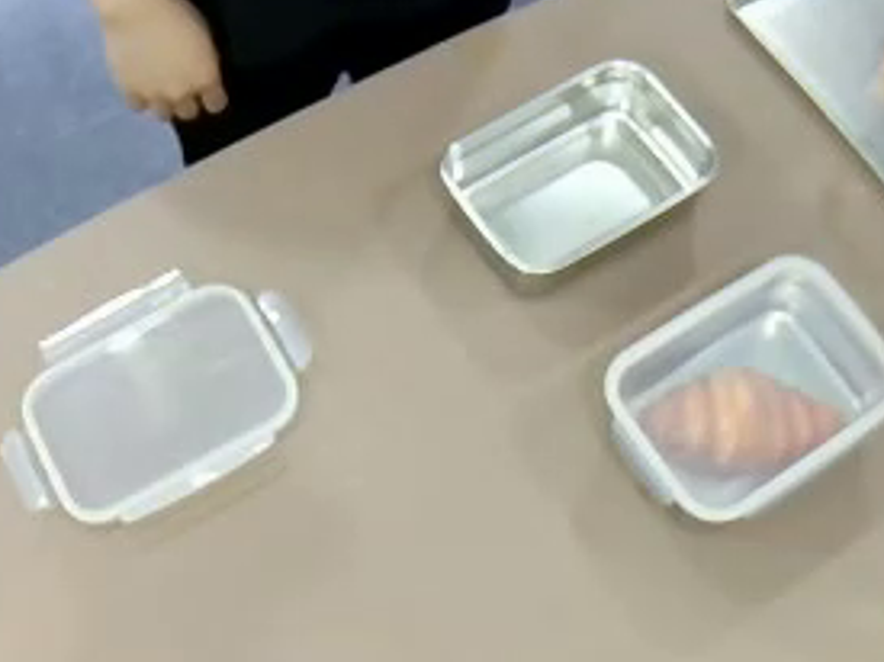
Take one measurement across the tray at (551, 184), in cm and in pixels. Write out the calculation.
Actual size ≈ 12.1 cm
Opposite edges: (537, 97), (620, 235)
Size in pixels = √((620 - 537)² + (235 - 97)²) = 161 px
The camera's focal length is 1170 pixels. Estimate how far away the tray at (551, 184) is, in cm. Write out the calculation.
Depth = focal length × actual size / size in pixels = 1170 × 12.1 / 161 = 87.9 cm
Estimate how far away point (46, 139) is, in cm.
201.3
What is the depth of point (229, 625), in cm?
77.5
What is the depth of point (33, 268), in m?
0.877
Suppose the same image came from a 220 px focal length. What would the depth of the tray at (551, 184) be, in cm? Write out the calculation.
Depth = focal length × actual size / size in pixels = 220 × 12.1 / 161 = 16.5 cm
